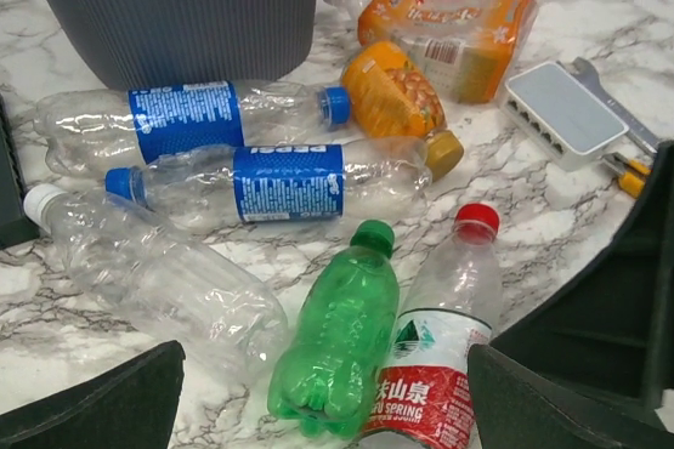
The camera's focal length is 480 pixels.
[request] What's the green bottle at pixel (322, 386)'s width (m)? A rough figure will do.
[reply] 0.06 m
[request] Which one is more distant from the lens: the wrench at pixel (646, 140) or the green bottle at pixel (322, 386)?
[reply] The wrench
